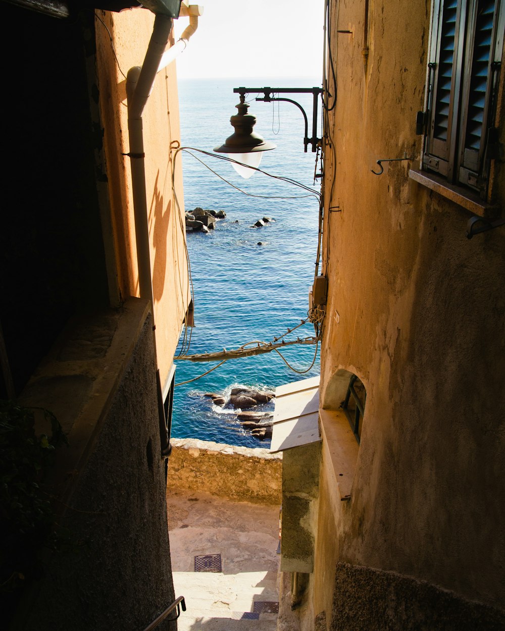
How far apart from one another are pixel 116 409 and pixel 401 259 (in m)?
1.94

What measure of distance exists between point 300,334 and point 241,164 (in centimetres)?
2548

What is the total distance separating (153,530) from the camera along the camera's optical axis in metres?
4.45

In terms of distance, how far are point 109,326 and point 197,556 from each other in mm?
10366

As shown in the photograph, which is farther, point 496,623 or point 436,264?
point 436,264

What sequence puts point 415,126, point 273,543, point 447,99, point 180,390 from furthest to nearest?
point 180,390 → point 273,543 → point 415,126 → point 447,99

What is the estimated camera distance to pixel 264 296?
3491 centimetres

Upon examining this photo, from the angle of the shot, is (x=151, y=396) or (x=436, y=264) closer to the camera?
(x=436, y=264)

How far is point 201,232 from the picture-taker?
46.0 meters

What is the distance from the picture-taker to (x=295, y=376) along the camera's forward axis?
26438mm

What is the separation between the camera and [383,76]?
12.9 ft

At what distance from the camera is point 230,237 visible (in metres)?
45.1

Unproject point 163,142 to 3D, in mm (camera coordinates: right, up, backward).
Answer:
(-1003, 1964, -6414)

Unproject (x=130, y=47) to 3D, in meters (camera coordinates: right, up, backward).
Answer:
(-1.02, 2.25, -4.75)

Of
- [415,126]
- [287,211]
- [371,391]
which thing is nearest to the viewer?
[415,126]

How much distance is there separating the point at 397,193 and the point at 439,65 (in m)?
0.95

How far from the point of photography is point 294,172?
6588 cm

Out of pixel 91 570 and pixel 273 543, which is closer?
pixel 91 570

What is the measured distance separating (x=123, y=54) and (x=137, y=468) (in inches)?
126

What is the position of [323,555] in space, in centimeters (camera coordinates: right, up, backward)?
(79, -267, -630)

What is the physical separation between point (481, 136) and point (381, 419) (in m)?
2.14

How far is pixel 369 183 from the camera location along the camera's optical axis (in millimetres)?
4461

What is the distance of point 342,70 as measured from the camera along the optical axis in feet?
19.0
